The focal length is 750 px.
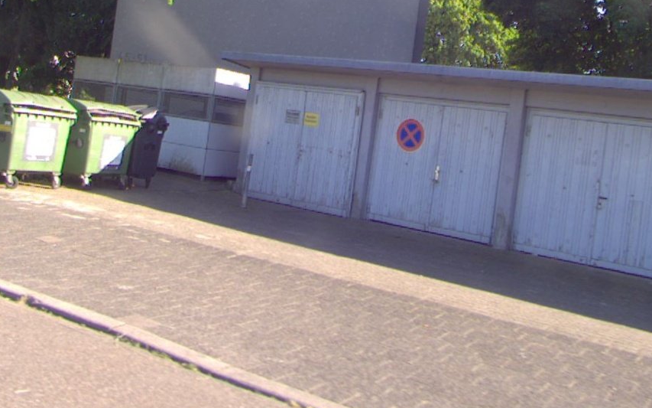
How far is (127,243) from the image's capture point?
8.67 metres

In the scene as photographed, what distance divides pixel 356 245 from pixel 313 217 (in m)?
2.63

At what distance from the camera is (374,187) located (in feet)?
46.0

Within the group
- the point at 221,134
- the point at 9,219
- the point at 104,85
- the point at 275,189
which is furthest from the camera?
the point at 104,85

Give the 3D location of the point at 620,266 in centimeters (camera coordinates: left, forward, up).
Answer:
(-449, 1154, -91)

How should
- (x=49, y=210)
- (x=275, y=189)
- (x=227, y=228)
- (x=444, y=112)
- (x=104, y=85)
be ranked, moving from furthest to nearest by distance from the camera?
(x=104, y=85) > (x=275, y=189) > (x=444, y=112) > (x=227, y=228) > (x=49, y=210)

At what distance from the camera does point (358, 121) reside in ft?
45.7

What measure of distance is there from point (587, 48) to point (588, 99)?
22253 millimetres

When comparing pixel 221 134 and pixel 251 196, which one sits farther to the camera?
pixel 221 134

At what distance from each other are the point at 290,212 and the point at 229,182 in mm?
3549

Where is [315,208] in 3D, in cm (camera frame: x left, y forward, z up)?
(20, 1444, -7)

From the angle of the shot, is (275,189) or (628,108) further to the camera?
(275,189)

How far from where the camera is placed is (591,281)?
418 inches

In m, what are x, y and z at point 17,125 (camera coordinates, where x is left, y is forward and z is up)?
(4.62, 11.34, 1.14)

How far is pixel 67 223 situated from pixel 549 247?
731cm

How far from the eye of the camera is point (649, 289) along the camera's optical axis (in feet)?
34.2

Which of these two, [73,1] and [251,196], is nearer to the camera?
[251,196]

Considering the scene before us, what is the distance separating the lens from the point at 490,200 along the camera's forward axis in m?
12.7

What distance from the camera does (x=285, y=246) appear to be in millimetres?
9946

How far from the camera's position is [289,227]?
12.0 metres

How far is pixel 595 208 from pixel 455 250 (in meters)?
2.28

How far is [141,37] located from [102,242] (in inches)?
749

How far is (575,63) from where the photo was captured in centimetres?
2733
